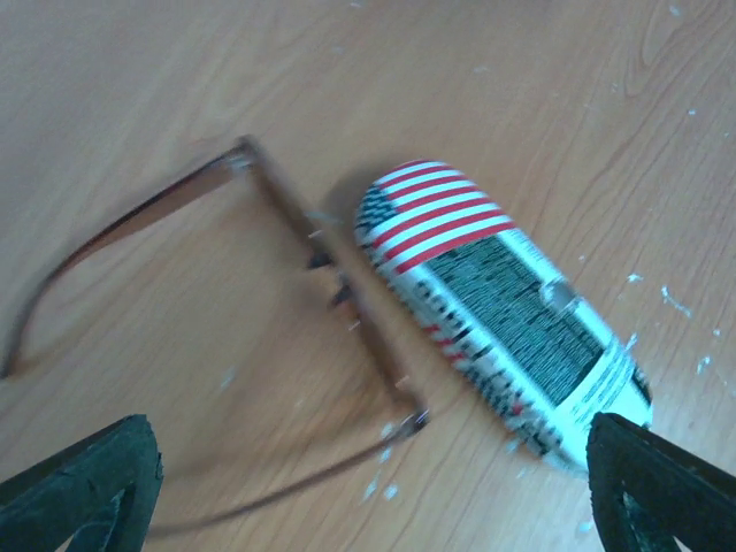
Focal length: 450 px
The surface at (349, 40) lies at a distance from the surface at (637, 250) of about 20.1 cm.
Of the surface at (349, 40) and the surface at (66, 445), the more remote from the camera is the surface at (349, 40).
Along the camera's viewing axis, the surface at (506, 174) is 24.7 cm out.
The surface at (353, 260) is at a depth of 22.8 cm.
